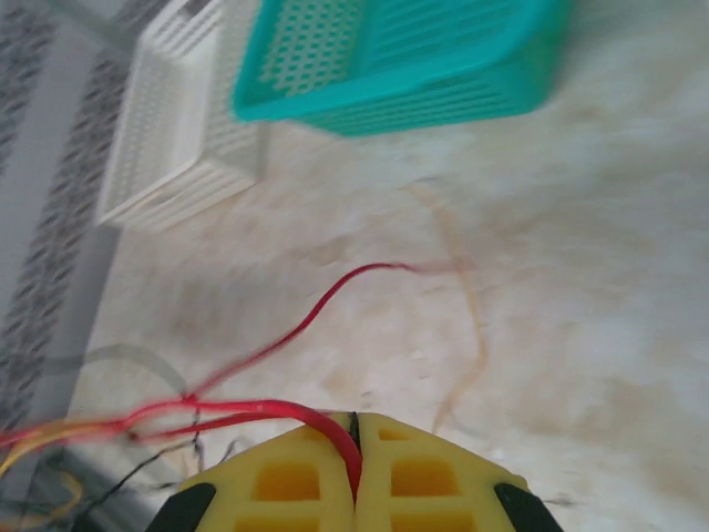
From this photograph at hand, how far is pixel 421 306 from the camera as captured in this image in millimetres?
313

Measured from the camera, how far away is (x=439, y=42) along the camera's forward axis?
36.8 centimetres

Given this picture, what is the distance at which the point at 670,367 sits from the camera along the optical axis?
212 mm

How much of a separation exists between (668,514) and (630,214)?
0.150 m

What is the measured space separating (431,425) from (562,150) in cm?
19.6

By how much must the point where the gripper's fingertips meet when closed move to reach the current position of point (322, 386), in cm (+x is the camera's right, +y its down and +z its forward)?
(-2.6, 5.8, 25.9)

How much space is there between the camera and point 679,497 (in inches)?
7.76

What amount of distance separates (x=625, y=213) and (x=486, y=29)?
0.623ft

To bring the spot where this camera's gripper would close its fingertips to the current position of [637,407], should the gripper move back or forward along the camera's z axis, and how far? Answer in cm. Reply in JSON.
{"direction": "forward", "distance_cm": 12.3}

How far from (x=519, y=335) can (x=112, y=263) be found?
683mm

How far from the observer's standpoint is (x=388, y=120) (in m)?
0.333

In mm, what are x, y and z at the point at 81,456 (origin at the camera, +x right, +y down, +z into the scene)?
(-384, 260, 605)

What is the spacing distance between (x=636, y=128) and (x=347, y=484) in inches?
10.87

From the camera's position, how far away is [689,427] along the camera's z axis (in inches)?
7.93

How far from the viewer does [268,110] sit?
319 millimetres

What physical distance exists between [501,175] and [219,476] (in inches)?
11.09

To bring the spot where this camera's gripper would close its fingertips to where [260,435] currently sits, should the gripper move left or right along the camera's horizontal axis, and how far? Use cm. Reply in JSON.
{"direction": "left", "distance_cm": 8.3}

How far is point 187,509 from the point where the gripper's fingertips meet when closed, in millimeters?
42

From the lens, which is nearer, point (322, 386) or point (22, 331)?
point (322, 386)

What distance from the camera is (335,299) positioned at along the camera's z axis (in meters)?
0.370

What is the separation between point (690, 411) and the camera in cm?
20.3

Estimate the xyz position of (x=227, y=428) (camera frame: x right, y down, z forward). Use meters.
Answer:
(-0.121, 0.150, 0.414)

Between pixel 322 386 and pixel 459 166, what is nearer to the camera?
pixel 459 166

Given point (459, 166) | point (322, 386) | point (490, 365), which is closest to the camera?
point (490, 365)

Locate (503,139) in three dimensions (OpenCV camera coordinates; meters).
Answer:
(0.105, -0.093, 0.308)

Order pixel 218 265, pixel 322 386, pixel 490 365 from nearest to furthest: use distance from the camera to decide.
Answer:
pixel 490 365, pixel 322 386, pixel 218 265

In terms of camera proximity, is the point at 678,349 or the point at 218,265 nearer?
the point at 678,349
